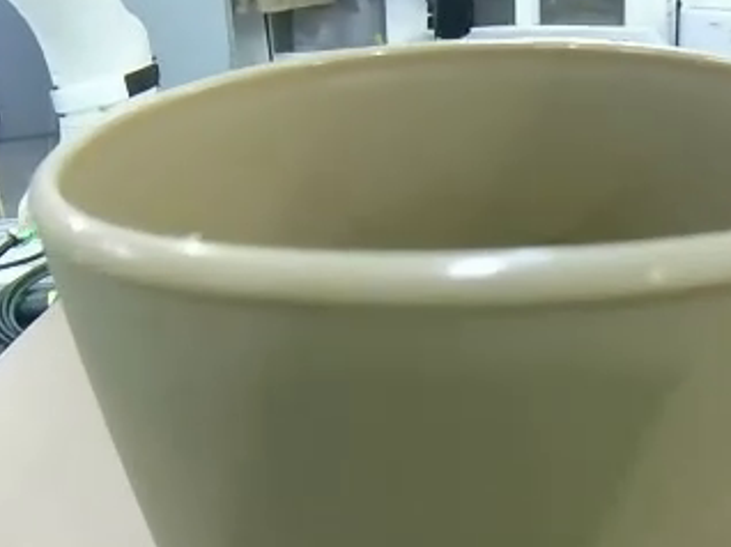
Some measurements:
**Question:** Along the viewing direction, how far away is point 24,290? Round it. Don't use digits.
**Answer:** Seventy-five centimetres

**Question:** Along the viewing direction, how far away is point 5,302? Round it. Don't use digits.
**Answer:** Seventy-two centimetres

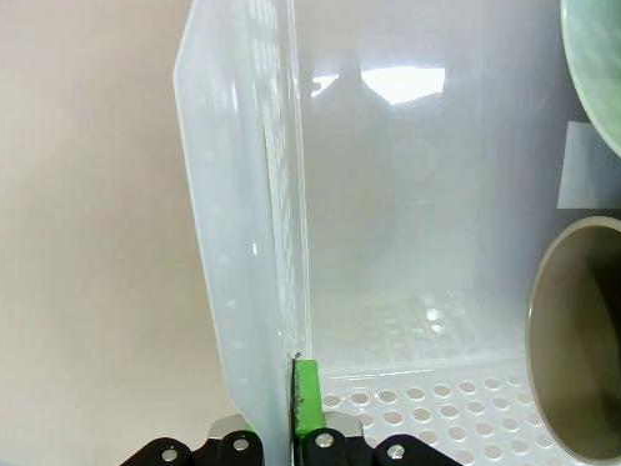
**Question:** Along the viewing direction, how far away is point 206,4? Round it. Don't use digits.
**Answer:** Eight centimetres

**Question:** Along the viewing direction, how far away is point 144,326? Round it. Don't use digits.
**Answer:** Twenty-three centimetres

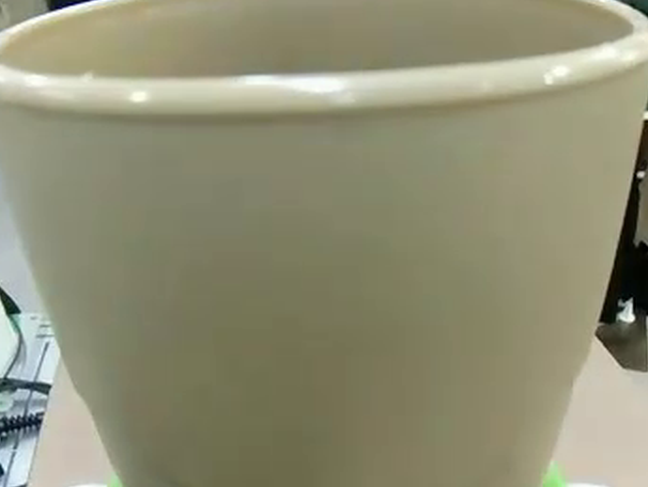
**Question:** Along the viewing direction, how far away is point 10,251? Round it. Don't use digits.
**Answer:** Two hundred seventy-two centimetres

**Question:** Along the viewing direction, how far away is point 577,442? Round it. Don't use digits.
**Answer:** Fifty-eight centimetres

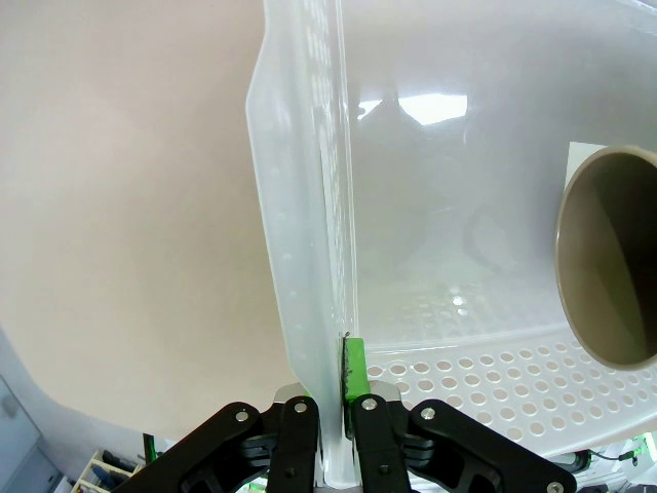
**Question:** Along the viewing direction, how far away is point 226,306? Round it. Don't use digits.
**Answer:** Twenty-four centimetres

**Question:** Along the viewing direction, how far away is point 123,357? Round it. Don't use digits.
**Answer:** Twenty-nine centimetres

